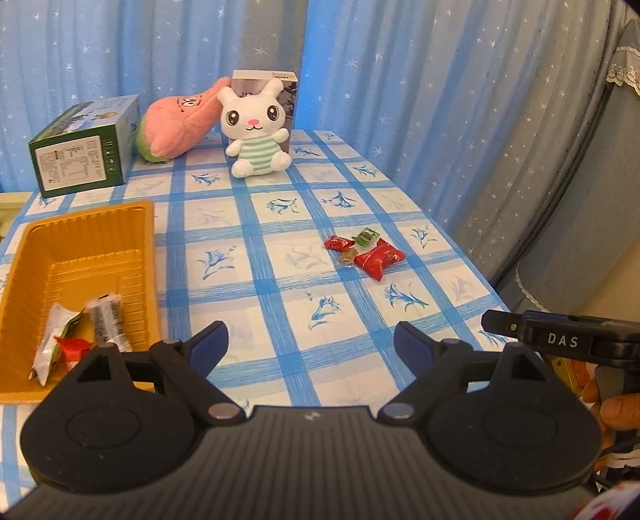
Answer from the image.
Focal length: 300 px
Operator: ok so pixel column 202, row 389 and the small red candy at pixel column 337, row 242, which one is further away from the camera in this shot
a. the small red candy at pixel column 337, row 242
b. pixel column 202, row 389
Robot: a
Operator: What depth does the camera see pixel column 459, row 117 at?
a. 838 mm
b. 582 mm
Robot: a
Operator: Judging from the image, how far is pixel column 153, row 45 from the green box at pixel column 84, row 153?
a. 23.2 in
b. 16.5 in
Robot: b
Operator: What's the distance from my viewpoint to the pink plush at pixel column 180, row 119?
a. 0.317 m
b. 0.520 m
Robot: b
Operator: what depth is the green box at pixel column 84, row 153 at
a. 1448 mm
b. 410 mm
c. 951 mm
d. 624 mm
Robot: b
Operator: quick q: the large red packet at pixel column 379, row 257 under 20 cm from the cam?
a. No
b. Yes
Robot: a
